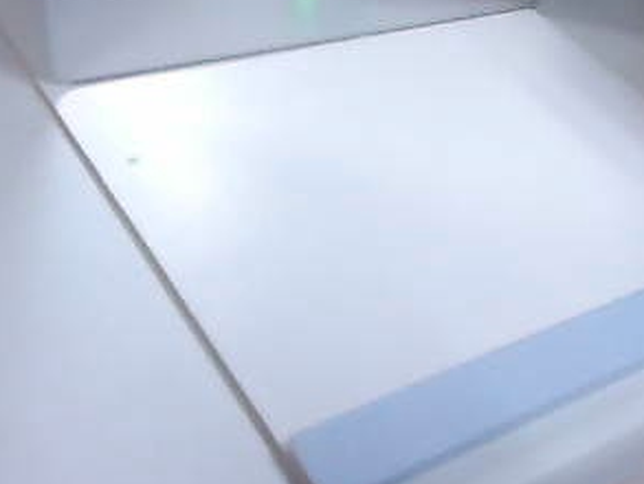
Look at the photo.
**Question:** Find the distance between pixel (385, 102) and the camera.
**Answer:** 31.8 cm

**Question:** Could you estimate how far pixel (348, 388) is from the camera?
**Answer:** 22.4 cm

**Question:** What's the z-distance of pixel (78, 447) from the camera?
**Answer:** 20.2 cm

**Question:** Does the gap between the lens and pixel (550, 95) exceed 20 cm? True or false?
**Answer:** True

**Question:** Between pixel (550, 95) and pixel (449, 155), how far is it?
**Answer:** 6.2 cm

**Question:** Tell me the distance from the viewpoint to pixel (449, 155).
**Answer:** 30.1 cm

